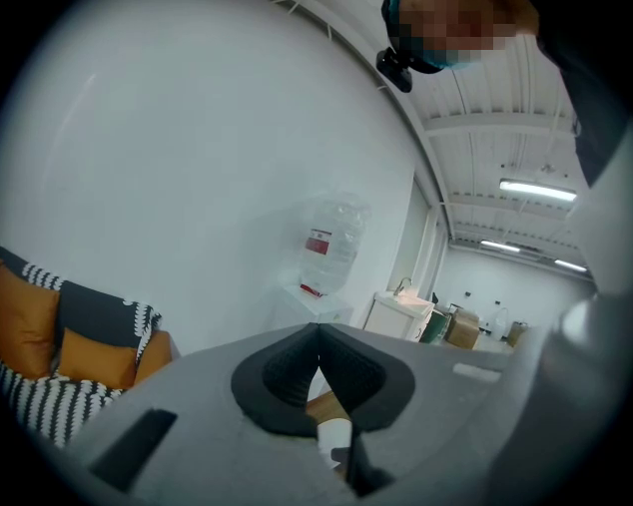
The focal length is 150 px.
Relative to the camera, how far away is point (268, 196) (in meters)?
0.656

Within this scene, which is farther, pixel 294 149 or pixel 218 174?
pixel 294 149

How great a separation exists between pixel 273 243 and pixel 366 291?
3.315ft

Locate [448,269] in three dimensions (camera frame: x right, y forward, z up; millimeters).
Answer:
(4191, 3863, -554)

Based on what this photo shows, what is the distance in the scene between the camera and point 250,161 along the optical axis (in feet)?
1.876

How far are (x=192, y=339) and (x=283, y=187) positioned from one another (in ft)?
2.883

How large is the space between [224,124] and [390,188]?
1360mm

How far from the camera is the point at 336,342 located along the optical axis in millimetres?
87

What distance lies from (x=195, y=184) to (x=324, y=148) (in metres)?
0.695

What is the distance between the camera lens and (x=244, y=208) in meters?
0.607

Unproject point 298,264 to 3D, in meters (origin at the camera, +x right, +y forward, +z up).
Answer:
(-0.103, 0.832, -0.067)

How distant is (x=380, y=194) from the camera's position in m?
1.178

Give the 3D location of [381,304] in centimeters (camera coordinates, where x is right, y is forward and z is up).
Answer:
(64.5, 138.0, -51.6)

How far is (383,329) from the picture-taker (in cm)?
132.4

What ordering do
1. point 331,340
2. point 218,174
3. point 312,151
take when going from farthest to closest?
point 312,151 → point 218,174 → point 331,340

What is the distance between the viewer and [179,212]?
1.502 feet

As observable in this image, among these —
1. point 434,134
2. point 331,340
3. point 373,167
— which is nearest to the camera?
point 331,340

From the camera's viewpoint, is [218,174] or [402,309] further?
[402,309]

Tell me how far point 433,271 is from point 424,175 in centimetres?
281.5

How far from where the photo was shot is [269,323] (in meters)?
0.795

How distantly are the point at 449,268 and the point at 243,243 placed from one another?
5606mm

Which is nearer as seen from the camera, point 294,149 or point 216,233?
point 216,233

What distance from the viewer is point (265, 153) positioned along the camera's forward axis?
1.963 ft
